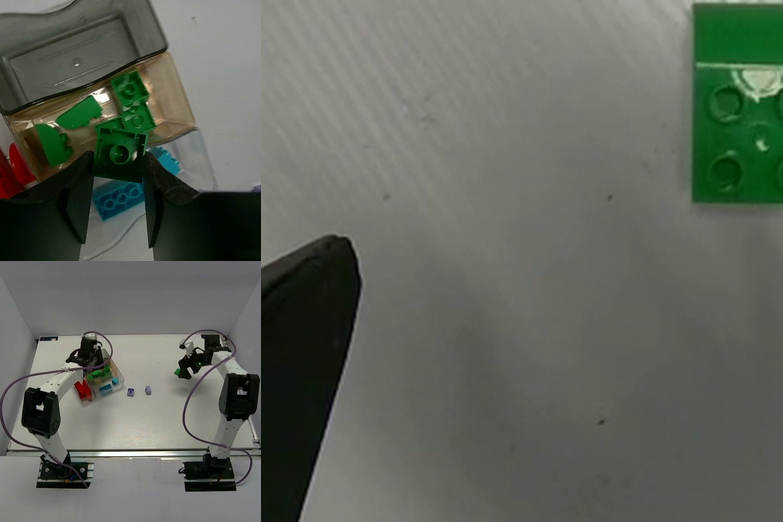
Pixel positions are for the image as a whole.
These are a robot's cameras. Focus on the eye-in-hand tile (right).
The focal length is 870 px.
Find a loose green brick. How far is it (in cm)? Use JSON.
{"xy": [759, 102], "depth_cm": 19.9}
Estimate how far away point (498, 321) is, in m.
0.229
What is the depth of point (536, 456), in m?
0.233
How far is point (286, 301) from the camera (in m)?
0.119
